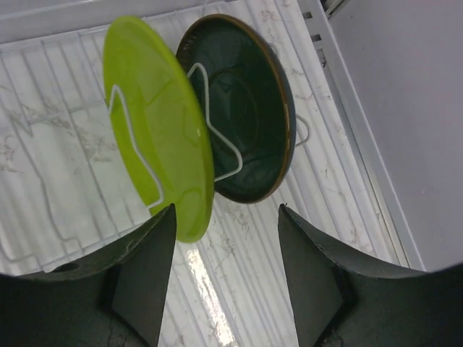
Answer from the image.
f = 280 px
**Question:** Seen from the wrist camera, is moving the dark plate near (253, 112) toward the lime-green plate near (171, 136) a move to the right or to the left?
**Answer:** left

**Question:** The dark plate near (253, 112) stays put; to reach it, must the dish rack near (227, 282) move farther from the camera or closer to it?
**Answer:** closer

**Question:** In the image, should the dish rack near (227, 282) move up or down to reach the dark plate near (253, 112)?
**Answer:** up

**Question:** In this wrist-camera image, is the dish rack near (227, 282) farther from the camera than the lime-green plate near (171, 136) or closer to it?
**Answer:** farther

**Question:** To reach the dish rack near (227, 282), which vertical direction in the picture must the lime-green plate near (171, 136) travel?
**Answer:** down

